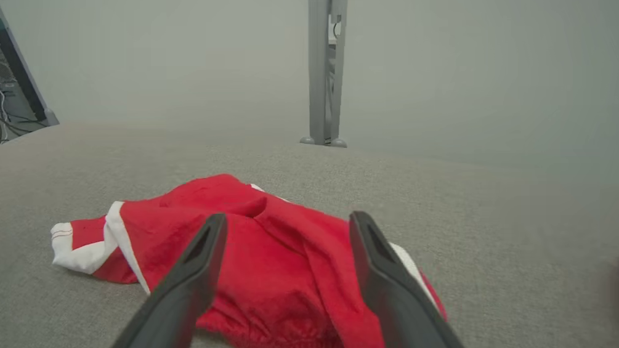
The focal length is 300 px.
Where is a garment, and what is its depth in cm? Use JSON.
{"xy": [288, 311], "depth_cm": 16.9}
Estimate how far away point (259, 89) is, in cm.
74.0
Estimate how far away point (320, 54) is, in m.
0.65
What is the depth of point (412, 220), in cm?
28.9
